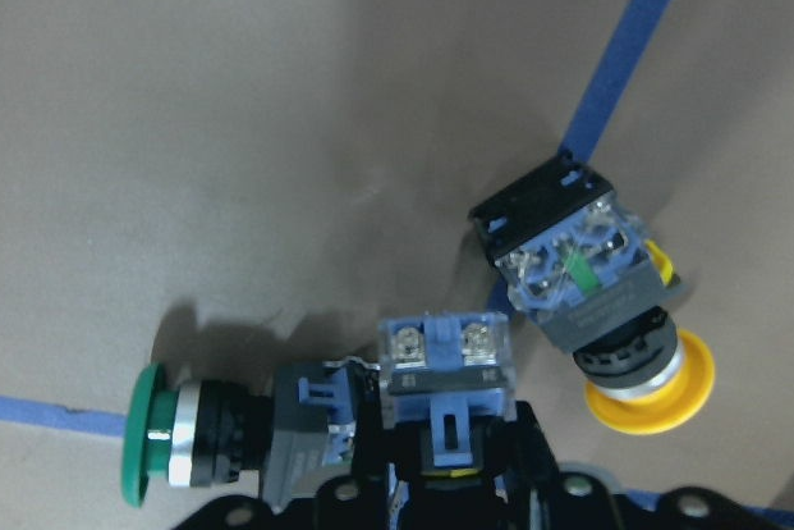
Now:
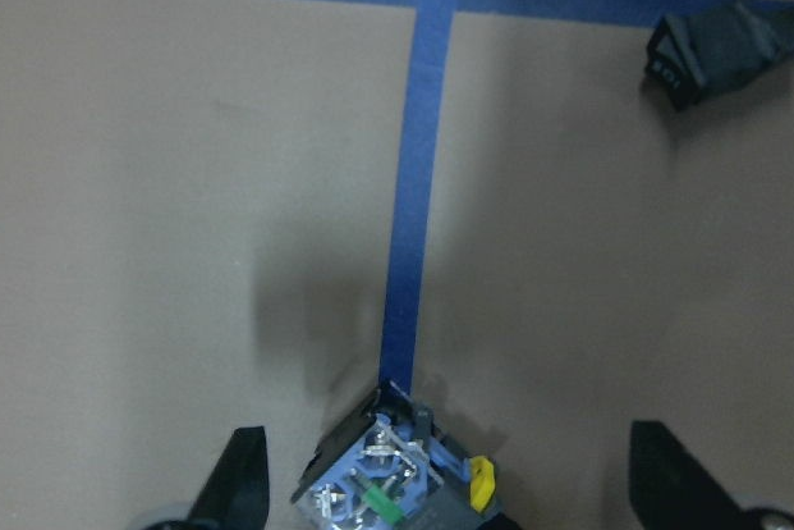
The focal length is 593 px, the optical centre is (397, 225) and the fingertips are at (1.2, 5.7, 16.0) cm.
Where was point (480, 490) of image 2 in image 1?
[663, 268]
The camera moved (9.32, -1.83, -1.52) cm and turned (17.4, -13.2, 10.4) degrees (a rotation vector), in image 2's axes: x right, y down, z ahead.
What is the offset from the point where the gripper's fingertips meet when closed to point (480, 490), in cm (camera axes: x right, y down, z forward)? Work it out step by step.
Match in image 1: (663, 268)
Lens distortion: small
With the camera's turn undone = (663, 268) rotated by (-17.4, 13.2, -10.4) degrees = (898, 405)
Parallax in x = 898 - 480 = 418 px
Pixels from centre = 898 - 397 = 501 px
Depth = (focal length * move right - pixels from centre * move ahead) / parallax = (593 * 9.32 - 501 * (-1.52)) / 418 = (5526.76 - (-761.52)) / 418 = 6288.28 / 418 = 15.0 cm
Right of the camera = (x - centre x) * depth / focal length = (480 - 397) * 15.0 / 593 = 2.1 cm
Down from the camera = (y - centre y) * depth / focal length = (490 - 225) * 15.0 / 593 = 6.7 cm
Offset = (right, down, depth) - fingertips = (2.1, 6.7, 15.0) - (1.2, 5.7, 16.0) = (0.9, 1.0, -1.0) cm
Is that point where the fingertips would close? yes
